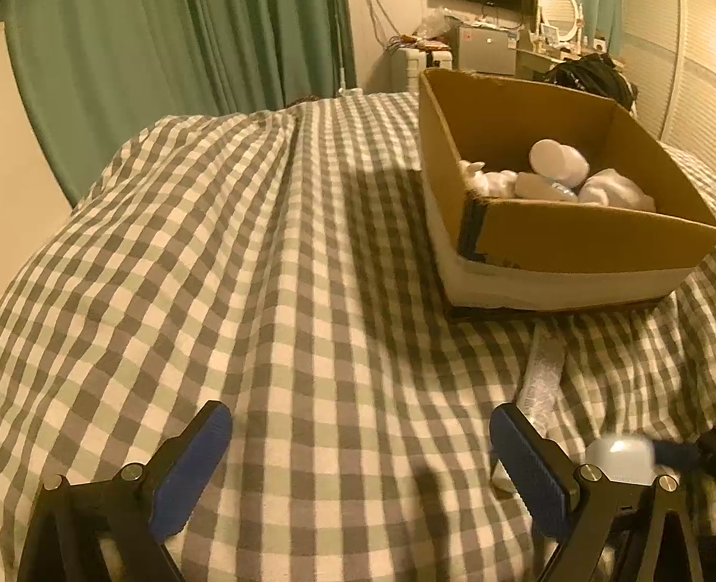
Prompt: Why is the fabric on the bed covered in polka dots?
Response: It isn't; it has a checked pattern.

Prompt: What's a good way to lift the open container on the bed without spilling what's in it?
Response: Support it from underneath and keep it level, since its top is open.

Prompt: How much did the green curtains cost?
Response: The photo can't tell me that.

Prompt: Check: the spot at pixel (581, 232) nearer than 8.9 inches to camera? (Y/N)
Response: Y.

